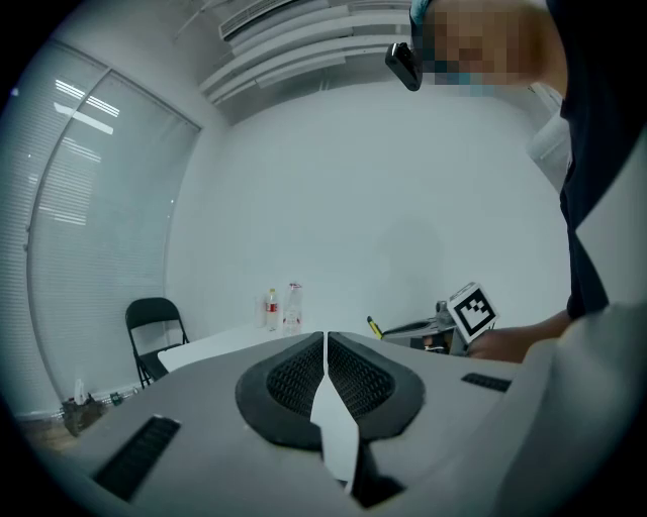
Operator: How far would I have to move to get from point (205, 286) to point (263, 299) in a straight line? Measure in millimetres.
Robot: About 681 mm apart.
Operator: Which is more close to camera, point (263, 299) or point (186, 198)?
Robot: Point (263, 299), I think.
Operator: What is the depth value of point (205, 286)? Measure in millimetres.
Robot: Roughly 1082 mm from the viewpoint.
